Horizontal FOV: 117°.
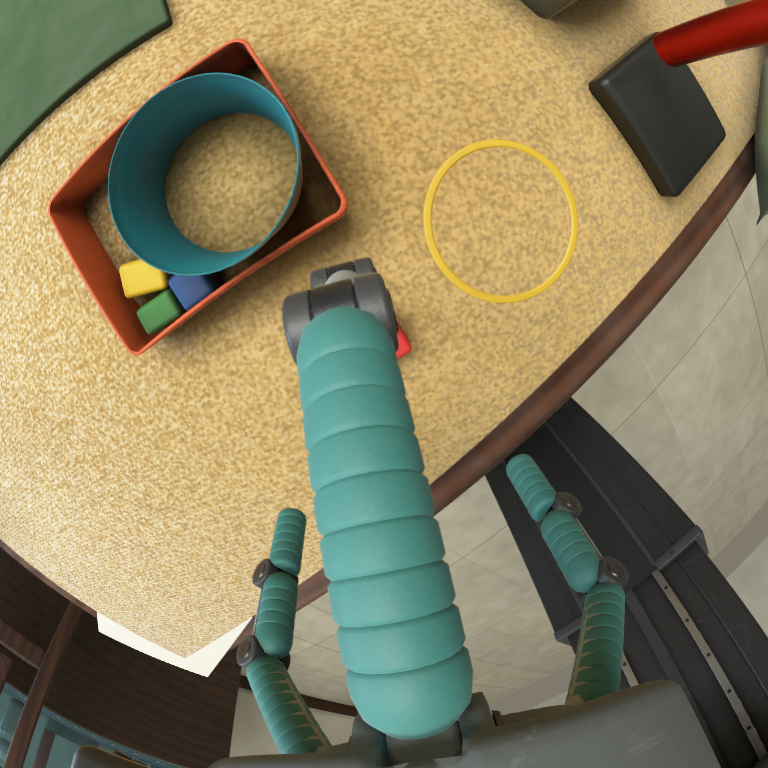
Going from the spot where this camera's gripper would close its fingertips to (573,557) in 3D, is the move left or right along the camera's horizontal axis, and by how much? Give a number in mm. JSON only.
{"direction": "right", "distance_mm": 71}

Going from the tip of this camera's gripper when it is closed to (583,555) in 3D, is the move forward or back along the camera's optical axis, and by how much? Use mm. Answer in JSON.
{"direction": "back", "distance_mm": 54}

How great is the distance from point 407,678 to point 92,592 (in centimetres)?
66.9

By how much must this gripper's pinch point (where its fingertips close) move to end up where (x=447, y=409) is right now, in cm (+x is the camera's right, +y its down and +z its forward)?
(4.9, -0.5, 13.0)

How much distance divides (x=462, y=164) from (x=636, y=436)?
5.279 feet

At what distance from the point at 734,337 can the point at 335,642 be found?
8.912ft

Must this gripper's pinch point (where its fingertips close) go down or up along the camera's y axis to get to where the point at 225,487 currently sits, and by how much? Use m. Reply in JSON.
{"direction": "down", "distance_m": 0.072}

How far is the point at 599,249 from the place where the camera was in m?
0.26

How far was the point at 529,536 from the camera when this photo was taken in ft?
1.93

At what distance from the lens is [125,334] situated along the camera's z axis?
0.719ft

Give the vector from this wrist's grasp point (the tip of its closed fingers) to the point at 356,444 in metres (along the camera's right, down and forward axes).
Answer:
(-0.006, -0.018, -0.129)

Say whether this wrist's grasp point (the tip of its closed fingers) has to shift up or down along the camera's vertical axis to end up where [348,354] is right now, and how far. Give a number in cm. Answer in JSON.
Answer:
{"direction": "up", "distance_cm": 3.0}

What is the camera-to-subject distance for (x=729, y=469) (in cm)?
160.8

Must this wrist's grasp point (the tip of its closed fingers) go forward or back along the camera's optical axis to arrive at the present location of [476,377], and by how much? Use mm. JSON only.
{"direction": "forward", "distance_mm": 120}

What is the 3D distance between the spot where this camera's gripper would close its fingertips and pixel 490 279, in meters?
0.15

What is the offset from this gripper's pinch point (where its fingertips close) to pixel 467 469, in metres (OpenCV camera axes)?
(0.076, 0.055, 0.168)

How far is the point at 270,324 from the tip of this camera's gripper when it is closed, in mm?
142

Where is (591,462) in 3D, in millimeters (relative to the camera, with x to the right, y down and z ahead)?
(369, 140, 587)

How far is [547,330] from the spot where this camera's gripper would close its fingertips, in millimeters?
181

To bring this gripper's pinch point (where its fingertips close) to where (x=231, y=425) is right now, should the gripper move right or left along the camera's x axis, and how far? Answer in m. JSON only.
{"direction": "left", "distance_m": 0.131}
